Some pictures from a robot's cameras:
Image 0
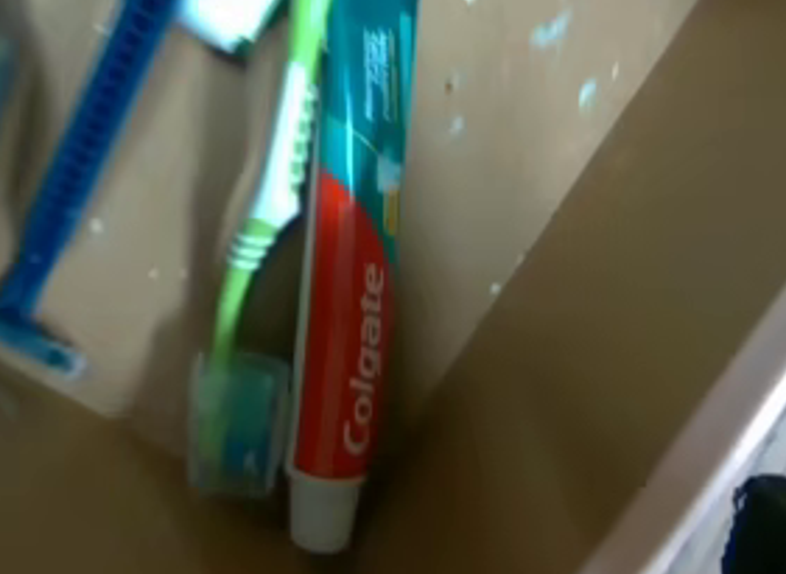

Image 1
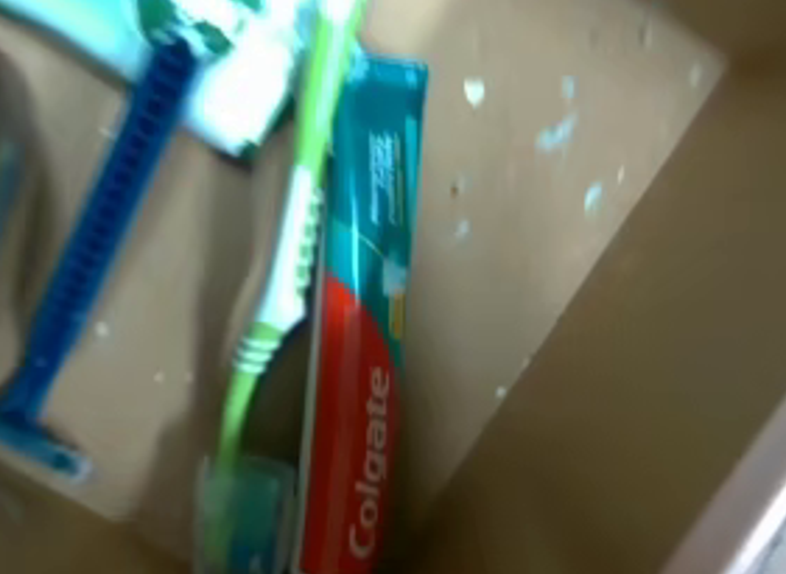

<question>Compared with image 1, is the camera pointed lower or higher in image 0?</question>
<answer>Lower</answer>
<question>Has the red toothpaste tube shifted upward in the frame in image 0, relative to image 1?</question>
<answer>Yes</answer>
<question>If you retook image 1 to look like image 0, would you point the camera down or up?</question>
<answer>Down</answer>
